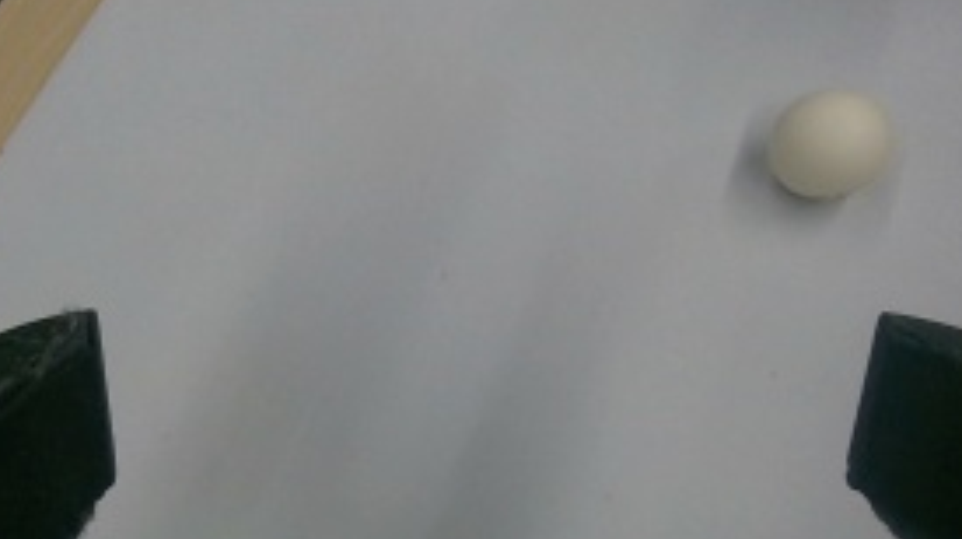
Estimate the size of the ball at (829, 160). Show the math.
Real size: about 3.6 cm
Opposite edges: (829, 92), (829, 197)
Size in the image = 197 - 92 = 105 px
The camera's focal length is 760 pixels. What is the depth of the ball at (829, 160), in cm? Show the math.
Distance from the camera = focal length * real size / size in the image = 760 * 3.6 / 105 = 26.1 cm
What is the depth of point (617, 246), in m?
0.295
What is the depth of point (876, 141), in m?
0.257
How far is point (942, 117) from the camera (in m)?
0.291
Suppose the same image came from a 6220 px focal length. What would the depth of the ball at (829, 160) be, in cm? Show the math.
Distance from the camera = focal length * real size / size in the image = 6220 * 3.6 / 105 = 213.3 cm
